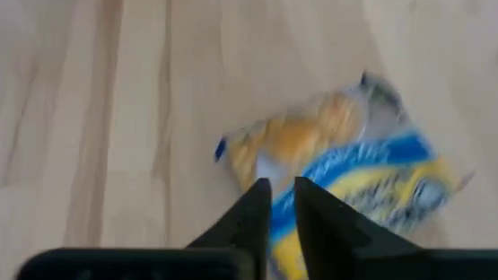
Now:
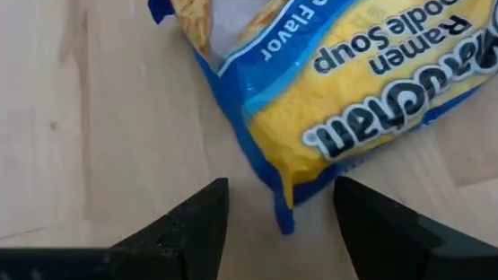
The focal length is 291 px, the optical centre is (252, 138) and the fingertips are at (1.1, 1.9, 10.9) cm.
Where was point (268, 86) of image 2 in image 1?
[285, 227]
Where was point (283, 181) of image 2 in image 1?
out of view
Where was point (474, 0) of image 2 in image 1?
[405, 186]
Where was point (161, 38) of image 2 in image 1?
[217, 169]
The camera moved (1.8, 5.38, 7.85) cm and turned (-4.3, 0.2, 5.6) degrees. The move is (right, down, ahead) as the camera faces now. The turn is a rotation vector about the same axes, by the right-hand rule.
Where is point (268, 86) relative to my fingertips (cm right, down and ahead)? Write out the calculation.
Same point in image 1: (285, 227)
Lens distortion: small
Without the rotation = (285, 227) rotated by (4.3, -0.2, -5.6) degrees = (291, 200)
Disparity in y = 200 - 86 = 114 px
Pixels from centre = 200 - 138 = 62 px
Depth = (focal length * move down - pixels from centre * move ahead) / disparity = (291 * 5.38 - 62 * 7.85) / 114 = (1565.58 - 486.7) / 114 = 1078.88 / 114 = 9.5 cm
Right of the camera = (x - centre x) * depth / focal length = (268 - 252) * 9.5 / 291 = 0.5 cm
Down from the camera = (y - centre y) * depth / focal length = (86 - 138) * 9.5 / 291 = -1.7 cm
Offset = (right, down, depth) - fingertips = (0.5, -1.7, 9.5) - (1.1, 1.9, 10.9) = (-0.6, -3.6, -1.4) cm
Between the fingers? no
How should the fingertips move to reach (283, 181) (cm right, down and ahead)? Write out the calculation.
Same point in image 1: out of view, so can't triangulate
Depth by eye: about 9.4 cm
Right of the camera = (x - centre x) * depth / focal length = (283 - 252) * 9.4 / 291 = 1.0 cm
Down from the camera = (y - centre y) * depth / focal length = (181 - 138) * 9.4 / 291 = 1.4 cm
Offset = (right, down, depth) - fingertips = (1.0, 1.4, 9.4) - (1.1, 1.9, 10.9) = (-0.1, -0.5, -1.5) cm
Between the fingers? yes
